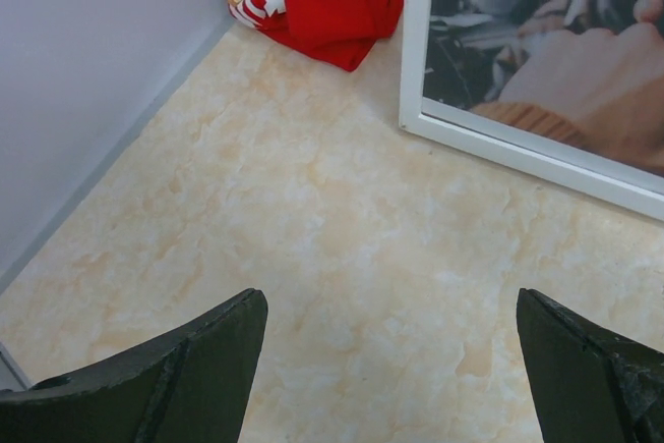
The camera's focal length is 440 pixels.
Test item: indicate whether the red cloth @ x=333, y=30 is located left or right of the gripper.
left
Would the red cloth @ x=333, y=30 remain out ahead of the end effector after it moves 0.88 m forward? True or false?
false
